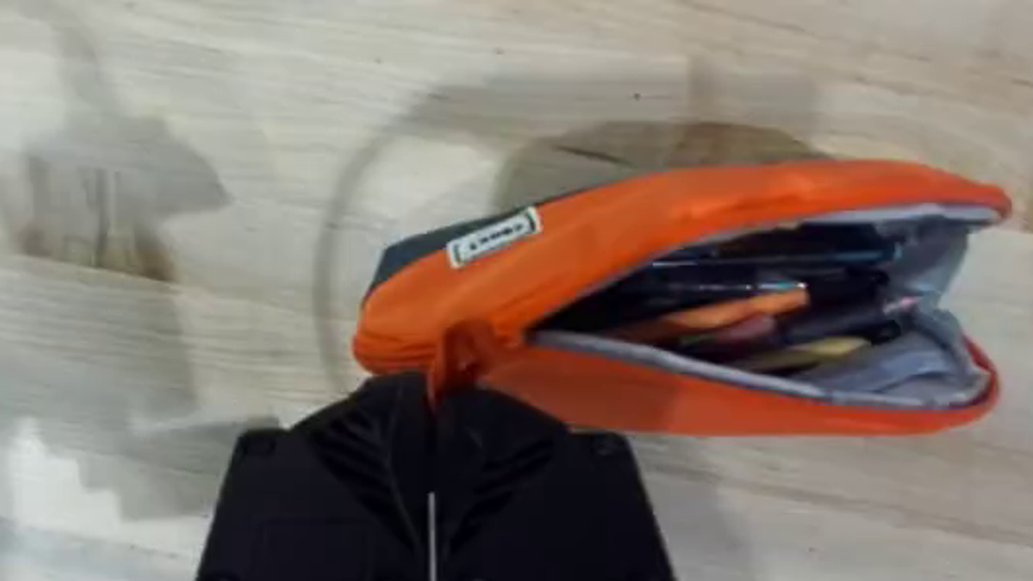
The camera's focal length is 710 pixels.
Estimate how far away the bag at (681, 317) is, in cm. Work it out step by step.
Physical size ≈ 8.7 cm
Edges: (681, 170), (681, 431)
Size in pixels = 431 − 170 = 261 px
Distance from the camera = focal length × physical size ÷ size in pixels = 710 × 8.7 ÷ 261 = 23.7 cm
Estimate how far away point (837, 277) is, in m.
0.27
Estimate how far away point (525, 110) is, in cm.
30.3
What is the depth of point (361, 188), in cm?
31.5
